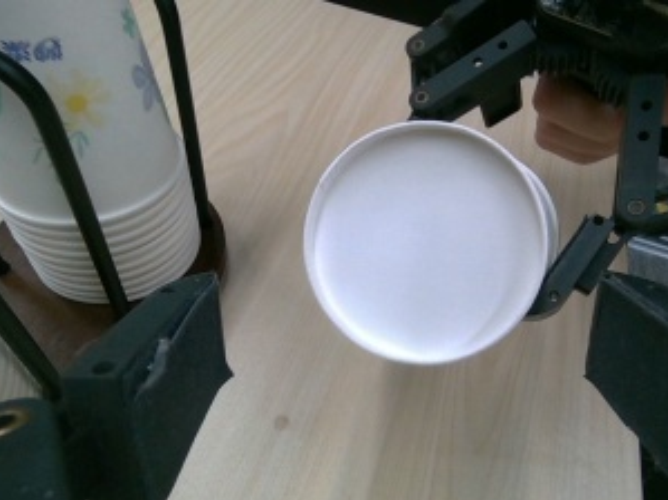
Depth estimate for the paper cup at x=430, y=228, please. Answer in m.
Roughly 0.108 m.
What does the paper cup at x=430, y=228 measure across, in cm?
Roughly 5.3 cm.
